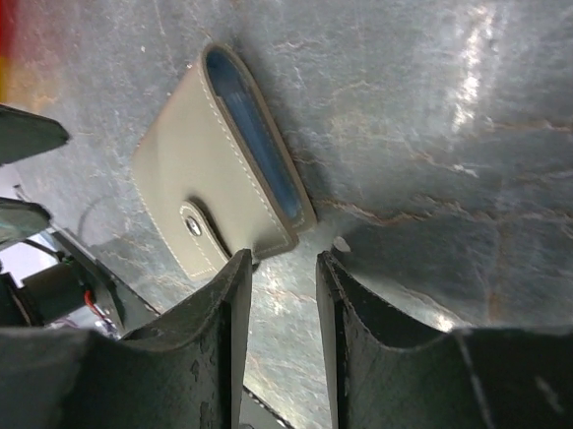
The actual distance between the spot at pixel [213, 11] and the spot at pixel [364, 280] is close to 11.4 cm.
The actual distance between the spot at pixel [156, 256] and the spot at pixel [498, 283] is close to 24.3 cm.
The actual distance between the spot at pixel [176, 152] and the spot at pixel [358, 405] is close to 12.6 cm.
Of the spot at pixel [364, 280] and the spot at pixel [156, 256], the one in front from the camera's view is the spot at pixel [364, 280].
Between the spot at pixel [498, 283] and the spot at pixel [213, 11], the nearer to the camera turns out to be the spot at pixel [498, 283].
The distance between the camera and the spot at pixel [176, 152] comes out to 16.2 cm.
Measured from the camera, the farther of the spot at pixel [358, 405] and the spot at pixel [242, 179] is the spot at pixel [242, 179].
